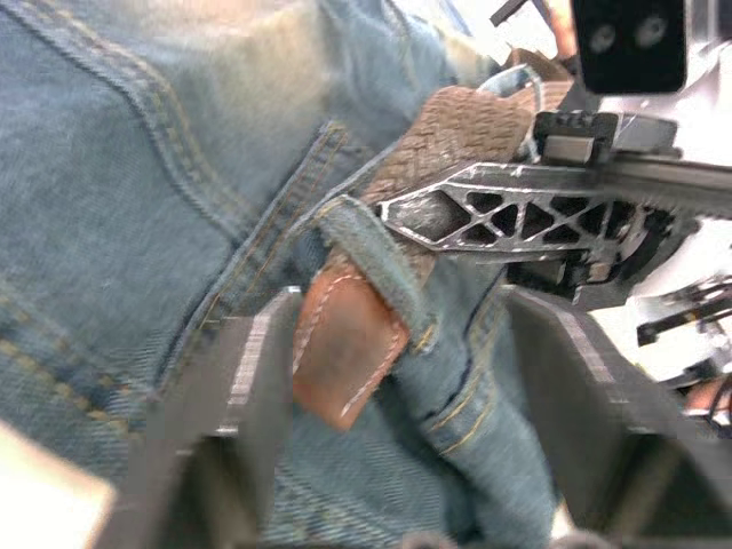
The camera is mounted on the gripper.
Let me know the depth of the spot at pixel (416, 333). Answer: 12.2 centimetres
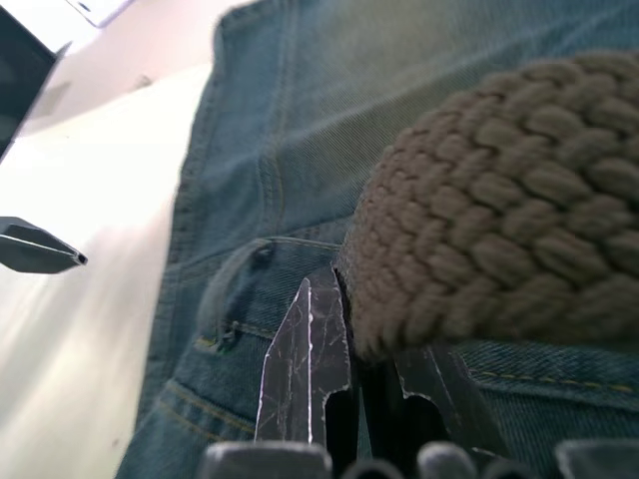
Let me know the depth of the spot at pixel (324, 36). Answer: 25.3 centimetres
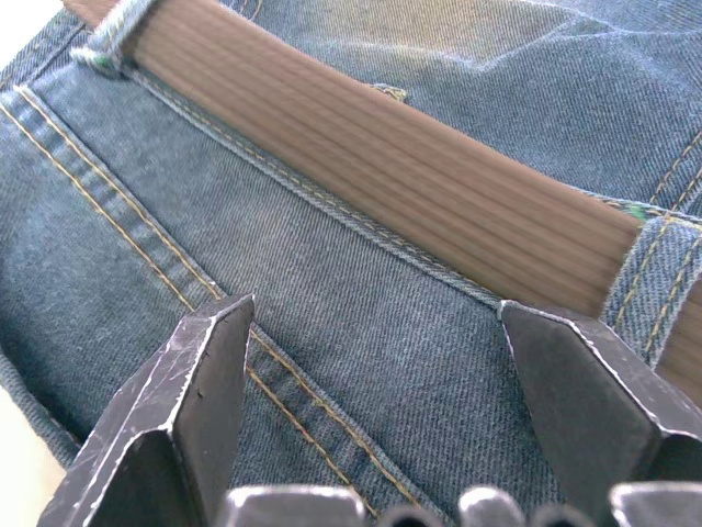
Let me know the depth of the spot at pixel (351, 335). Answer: 10.8 centimetres
